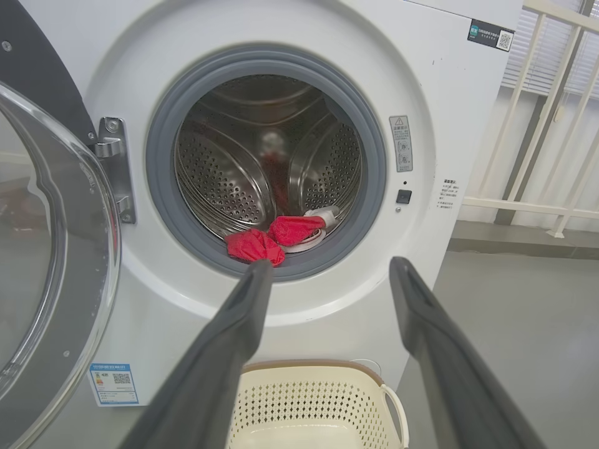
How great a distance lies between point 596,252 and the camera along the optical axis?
1.396 metres

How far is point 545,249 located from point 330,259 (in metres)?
1.477

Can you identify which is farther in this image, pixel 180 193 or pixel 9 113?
pixel 180 193

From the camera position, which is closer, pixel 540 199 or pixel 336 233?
pixel 336 233

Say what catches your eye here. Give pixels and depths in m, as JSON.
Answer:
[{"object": "basket", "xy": [304, 399], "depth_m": 0.567}, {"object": "clothes", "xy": [267, 241], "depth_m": 0.536}]

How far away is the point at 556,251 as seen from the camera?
1384mm

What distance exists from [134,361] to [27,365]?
0.265 m

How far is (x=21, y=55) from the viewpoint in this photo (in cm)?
24.2

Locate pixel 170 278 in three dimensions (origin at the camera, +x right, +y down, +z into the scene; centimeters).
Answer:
(-19.4, 8.2, 48.3)

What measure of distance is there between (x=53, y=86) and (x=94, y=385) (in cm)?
49.7

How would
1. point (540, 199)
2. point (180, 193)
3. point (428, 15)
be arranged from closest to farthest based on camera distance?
point (428, 15) < point (180, 193) < point (540, 199)

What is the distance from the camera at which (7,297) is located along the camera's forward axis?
0.913ft

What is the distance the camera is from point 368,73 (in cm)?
37.9

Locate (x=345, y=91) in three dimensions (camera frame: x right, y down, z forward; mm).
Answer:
(60, -172, 386)

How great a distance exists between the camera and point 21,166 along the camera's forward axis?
0.263 m

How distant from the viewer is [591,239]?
147.9cm

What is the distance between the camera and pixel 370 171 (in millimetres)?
436

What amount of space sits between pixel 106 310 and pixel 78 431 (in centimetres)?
43.7
